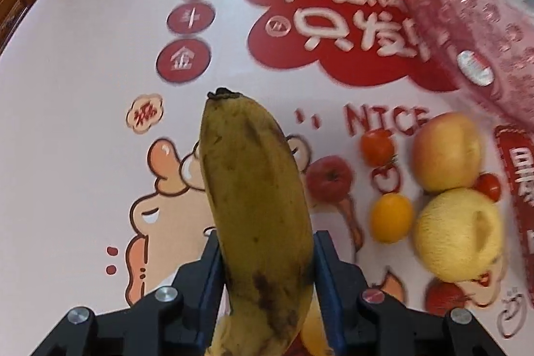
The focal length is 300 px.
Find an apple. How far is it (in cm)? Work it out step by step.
Location: (329, 176)
Edge pixels: (329, 155), (329, 203)
Size in the image = 203 - 155 = 48 px
True size ≈ 3.3 cm
Depth = focal length × true size / size in the image = 300 × 3.3 / 48 = 20.6 cm
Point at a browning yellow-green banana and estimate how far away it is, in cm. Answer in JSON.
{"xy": [254, 191], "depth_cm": 8.9}
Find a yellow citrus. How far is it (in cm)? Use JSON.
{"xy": [391, 215], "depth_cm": 19.1}
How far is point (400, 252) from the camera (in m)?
0.206
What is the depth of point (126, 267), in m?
0.195
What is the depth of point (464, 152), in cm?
18.0
